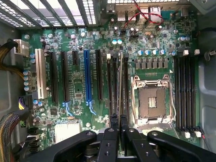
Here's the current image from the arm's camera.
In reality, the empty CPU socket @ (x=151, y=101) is 0.049 meters wide.
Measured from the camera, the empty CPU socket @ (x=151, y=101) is 0.248 meters away.
